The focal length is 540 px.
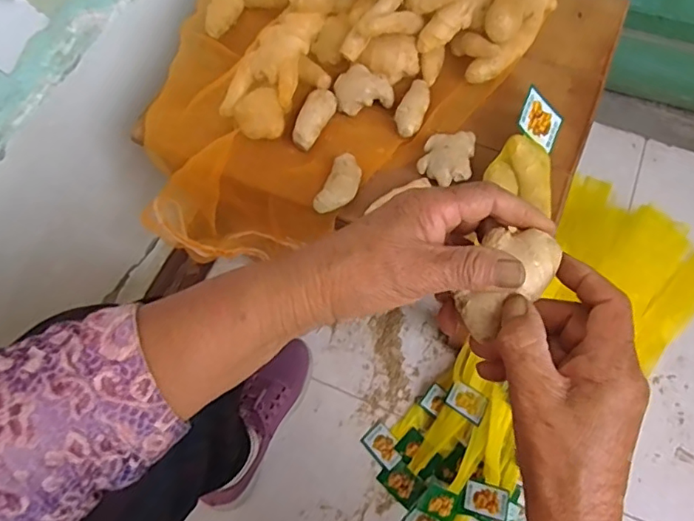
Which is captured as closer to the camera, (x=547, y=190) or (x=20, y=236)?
(x=547, y=190)

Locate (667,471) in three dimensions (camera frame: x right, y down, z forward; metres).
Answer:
(0.465, 0.306, 0.768)

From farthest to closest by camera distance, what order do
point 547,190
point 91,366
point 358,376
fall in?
point 358,376 > point 547,190 > point 91,366

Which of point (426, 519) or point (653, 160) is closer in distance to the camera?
point (426, 519)

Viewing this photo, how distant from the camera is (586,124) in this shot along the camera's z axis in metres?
0.49

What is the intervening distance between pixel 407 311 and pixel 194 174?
476 mm

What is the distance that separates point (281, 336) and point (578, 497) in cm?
16.4

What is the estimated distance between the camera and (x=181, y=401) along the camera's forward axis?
0.988ft

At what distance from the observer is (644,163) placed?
3.190ft

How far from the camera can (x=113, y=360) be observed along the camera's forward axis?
0.29 metres

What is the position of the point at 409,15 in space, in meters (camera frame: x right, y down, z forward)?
(0.061, -0.238, 0.507)

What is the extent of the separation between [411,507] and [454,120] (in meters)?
0.55

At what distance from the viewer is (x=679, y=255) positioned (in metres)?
0.88

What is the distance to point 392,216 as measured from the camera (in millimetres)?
286

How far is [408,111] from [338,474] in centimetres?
56.1

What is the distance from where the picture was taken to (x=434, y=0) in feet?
1.63

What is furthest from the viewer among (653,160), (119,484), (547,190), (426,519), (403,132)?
(653,160)

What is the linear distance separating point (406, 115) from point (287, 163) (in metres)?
0.12

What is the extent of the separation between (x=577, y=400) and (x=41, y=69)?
0.59 meters

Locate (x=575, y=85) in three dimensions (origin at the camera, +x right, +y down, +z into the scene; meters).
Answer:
(0.229, -0.175, 0.511)

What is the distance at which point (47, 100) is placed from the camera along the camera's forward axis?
0.59 metres

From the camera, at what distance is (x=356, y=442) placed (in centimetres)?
83.6
